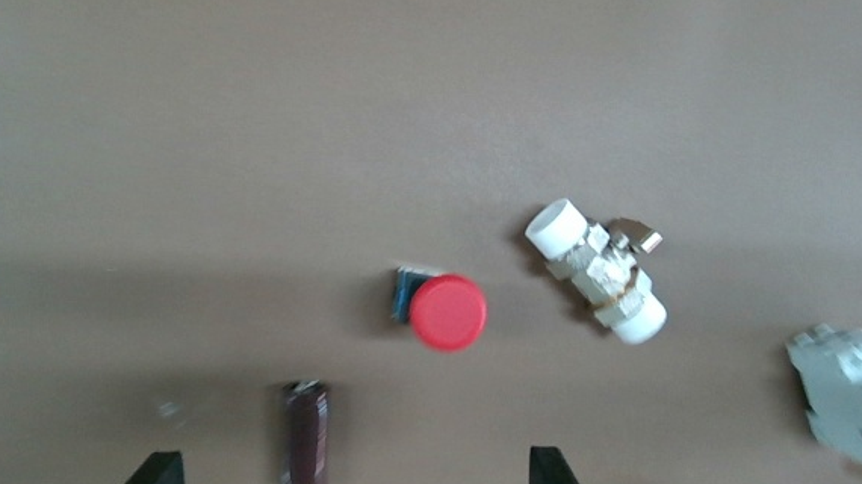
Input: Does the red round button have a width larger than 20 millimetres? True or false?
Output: true
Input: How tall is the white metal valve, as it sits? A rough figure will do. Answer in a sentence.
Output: Its top is 42 millimetres up.
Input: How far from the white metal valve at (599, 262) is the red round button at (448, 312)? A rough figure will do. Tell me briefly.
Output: ~111 millimetres
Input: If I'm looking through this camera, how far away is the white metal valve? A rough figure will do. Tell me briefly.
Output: 343 millimetres or so.
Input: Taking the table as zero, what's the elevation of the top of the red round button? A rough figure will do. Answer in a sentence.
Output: It reaches 76 millimetres.
